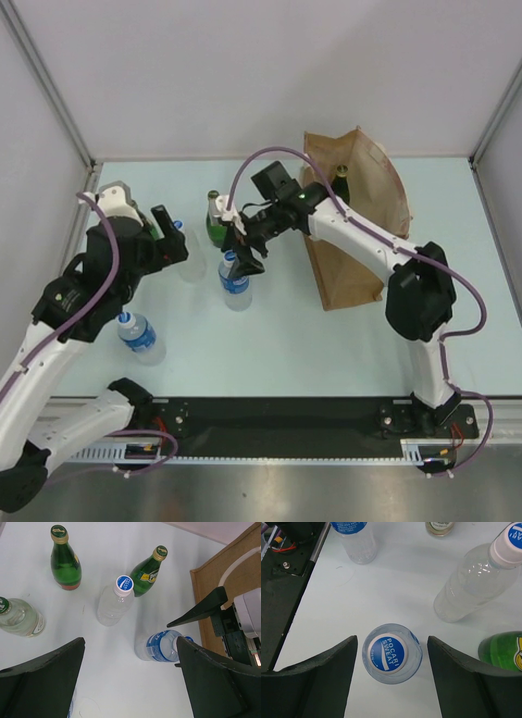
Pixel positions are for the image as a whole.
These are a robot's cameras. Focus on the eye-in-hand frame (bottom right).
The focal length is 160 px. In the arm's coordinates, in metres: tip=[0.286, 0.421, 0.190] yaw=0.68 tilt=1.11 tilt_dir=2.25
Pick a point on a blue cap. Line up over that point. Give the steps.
Blue cap: pixel (389, 651)
Spot straight below the gripper: (392, 639)
Error right in the picture ≈ -0.001 m
Error up in the picture ≈ -0.013 m
Picture right, in the arm's axes = (cos(yaw), sin(yaw)) = (cos(0.68), sin(0.68)) = (0.778, 0.629)
Picture up, in the arm's axes = (-sin(yaw), cos(yaw)) = (-0.629, 0.778)
Move = error right · picture right + error up · picture up = -0.001 · (0.778, 0.629) + (-0.013) · (-0.629, 0.778) = (0.007, -0.011) m
New position = tip + move = (0.286, 0.421) + (0.007, -0.011) = (0.293, 0.410) m
Length of the move = √(0.007² + (-0.011)²) = 0.013 m
Already lined up (within 0.02 m)? 0.013 < 0.02, so yes
